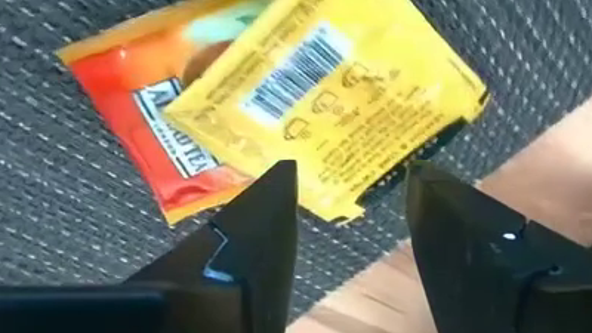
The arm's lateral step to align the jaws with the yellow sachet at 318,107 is 0.009 metres left.
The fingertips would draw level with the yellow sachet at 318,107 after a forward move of 0.031 metres.
